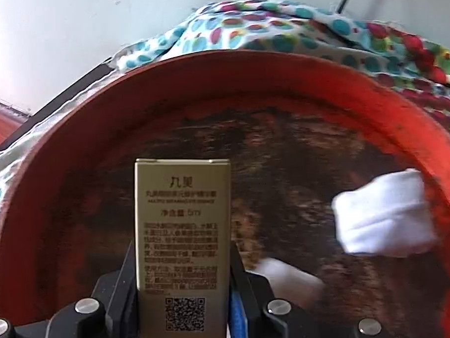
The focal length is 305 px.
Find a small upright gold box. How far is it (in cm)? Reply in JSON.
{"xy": [183, 247], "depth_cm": 8.7}
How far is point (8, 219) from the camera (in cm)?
15.0
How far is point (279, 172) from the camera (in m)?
0.21
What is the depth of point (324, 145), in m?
0.22
